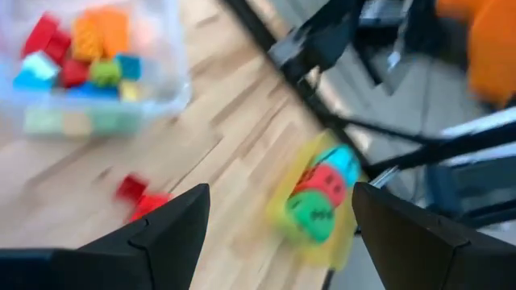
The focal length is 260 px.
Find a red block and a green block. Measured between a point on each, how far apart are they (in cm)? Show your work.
Red block: pixel (321, 178), depth ≈ 53.5 cm
Green block: pixel (105, 68), depth ≈ 34.2 cm
Offset in the image plane ≈ 36.9 cm
Depth offset = 53.5 - 34.2 = 19.3 cm
Total distance = √(offset in the image plane² + depth offset²) = √(36.9² + 19.3²) = 41.6 cm
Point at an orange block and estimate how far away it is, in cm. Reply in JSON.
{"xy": [86, 41], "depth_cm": 37.8}
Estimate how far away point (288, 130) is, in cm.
63.7
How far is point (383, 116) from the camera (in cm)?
290.3
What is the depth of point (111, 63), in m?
0.349
